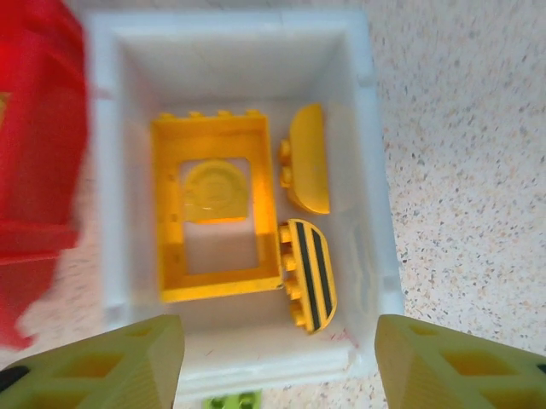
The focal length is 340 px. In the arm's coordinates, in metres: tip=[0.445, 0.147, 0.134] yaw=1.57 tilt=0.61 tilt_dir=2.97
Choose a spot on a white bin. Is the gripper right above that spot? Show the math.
White bin: pixel (177, 63)
Where the gripper would land: (260, 295)
Error right in the image ≈ -0.041 m
Error up in the image ≈ 0.113 m
Image right, in the arm's axes = (cos(yaw), sin(yaw)) = (cos(1.57), sin(1.57)) = (0.001, 1.000)
Image up, in the arm's axes = (-sin(yaw), cos(yaw)) = (-1.000, 0.001)
Move = error right × image right + error up × image up = -0.041 × (0.001, 1.000) + 0.113 × (-1.000, 0.001) = (-0.113, -0.041) m
Goal = tip + move = (0.445, 0.147) + (-0.113, -0.041) = (0.332, 0.106) m
Length of the move = √((-0.113)² + (-0.041)²) = 0.120 m
Lined up (within 0.02 m)? 0.120 ≥ 0.02, so no
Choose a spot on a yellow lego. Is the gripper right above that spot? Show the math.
Yellow lego: pixel (302, 152)
Where the gripper would land: (260, 295)
Error right in the image ≈ 0.024 m
Error up in the image ≈ 0.077 m
Image right, in the arm's axes = (cos(yaw), sin(yaw)) = (cos(1.57), sin(1.57)) = (0.001, 1.000)
Image up, in the arm's axes = (-sin(yaw), cos(yaw)) = (-1.000, 0.001)
Move = error right × image right + error up × image up = 0.024 × (0.001, 1.000) + 0.077 × (-1.000, 0.001) = (-0.077, 0.024) m
Goal = tip + move = (0.445, 0.147) + (-0.077, 0.024) = (0.368, 0.171) m
Length of the move = √((-0.077)² + 0.024²) = 0.081 m
Lined up (within 0.02 m)? 0.081 ≥ 0.02, so no
